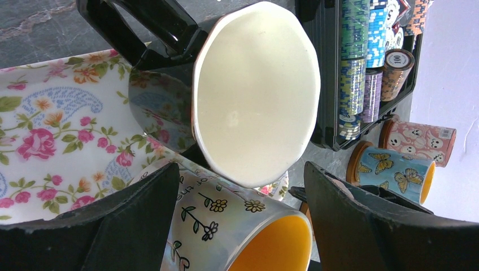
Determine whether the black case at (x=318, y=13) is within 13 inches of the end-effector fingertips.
yep
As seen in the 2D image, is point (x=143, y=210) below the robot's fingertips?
yep
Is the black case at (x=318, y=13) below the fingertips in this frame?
nope
